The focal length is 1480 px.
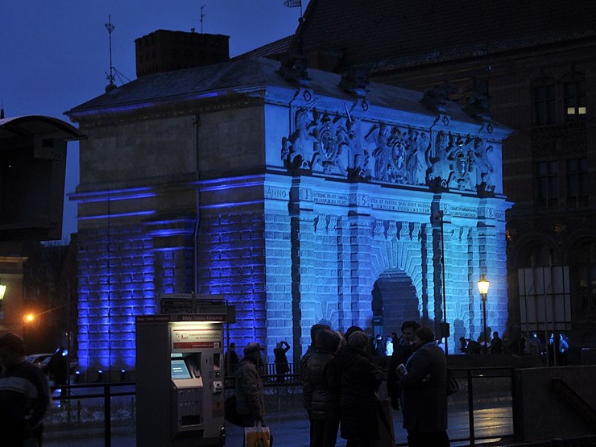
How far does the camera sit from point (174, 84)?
194 ft

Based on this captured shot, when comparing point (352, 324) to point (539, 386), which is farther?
point (352, 324)

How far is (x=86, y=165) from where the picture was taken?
198ft

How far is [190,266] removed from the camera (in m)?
56.2

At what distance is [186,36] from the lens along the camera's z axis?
75919 millimetres

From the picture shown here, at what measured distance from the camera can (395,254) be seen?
62483mm

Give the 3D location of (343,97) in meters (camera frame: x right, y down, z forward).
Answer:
(1.83, -5.04, 59.23)

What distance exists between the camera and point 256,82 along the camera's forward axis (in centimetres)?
5518

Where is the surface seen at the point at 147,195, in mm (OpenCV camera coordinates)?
(-5912, -1110, 58043)

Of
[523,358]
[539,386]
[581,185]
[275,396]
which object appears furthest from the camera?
[581,185]

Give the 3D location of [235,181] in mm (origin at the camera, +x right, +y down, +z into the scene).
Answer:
(-2342, -1571, 55336)

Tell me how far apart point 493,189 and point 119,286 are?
66.7 ft

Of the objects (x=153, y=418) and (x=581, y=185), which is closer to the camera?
(x=153, y=418)

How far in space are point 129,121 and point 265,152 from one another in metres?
7.04

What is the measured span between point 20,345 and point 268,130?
3998 centimetres

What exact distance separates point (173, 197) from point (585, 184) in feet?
98.8

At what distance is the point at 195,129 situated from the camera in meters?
57.0

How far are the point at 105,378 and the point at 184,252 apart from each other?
5765mm

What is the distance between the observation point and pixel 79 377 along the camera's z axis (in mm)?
57816

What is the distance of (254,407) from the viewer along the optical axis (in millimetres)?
22545

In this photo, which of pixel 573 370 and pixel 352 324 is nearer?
pixel 573 370

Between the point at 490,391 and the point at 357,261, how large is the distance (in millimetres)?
27810

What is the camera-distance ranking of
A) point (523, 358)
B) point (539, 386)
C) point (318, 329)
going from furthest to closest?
point (523, 358) > point (539, 386) > point (318, 329)
